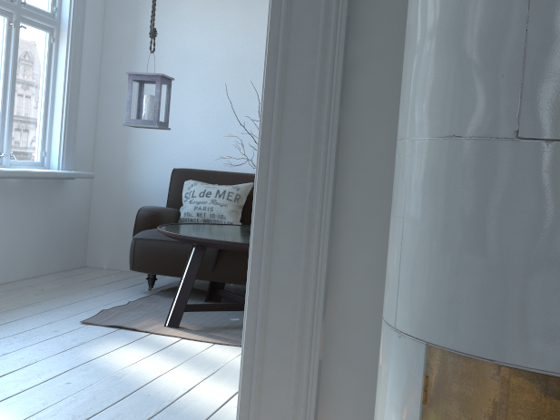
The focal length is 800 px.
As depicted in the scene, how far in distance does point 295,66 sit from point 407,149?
50 centimetres

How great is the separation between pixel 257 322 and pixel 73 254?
4.57m

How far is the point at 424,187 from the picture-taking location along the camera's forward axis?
1.27 metres

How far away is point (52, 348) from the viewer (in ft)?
11.8

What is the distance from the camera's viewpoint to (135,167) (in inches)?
244

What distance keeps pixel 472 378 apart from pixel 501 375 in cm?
5

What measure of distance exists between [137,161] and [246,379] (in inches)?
179

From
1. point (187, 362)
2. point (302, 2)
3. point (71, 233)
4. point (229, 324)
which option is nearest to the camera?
point (302, 2)

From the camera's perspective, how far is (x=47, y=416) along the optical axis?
2673 mm

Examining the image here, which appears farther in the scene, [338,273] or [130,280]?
[130,280]

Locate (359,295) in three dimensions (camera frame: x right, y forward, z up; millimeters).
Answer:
(177, 1796, -189)

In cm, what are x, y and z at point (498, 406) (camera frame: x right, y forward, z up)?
(31, 115, -28)

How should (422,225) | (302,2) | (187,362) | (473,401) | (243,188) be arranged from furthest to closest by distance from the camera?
1. (243,188)
2. (187,362)
3. (302,2)
4. (422,225)
5. (473,401)

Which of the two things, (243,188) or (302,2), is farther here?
(243,188)

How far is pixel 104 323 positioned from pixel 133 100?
4.41 feet

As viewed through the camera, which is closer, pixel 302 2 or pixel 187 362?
pixel 302 2

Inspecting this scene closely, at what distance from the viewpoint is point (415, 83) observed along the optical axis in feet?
4.34

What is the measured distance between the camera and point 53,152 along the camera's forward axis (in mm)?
5671

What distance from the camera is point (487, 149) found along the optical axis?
1.16 meters

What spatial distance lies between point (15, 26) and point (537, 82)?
4606 millimetres

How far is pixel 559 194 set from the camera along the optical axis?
1.10 metres

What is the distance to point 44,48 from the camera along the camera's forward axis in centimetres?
556

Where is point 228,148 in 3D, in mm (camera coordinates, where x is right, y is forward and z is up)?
(-388, 6009, 463)
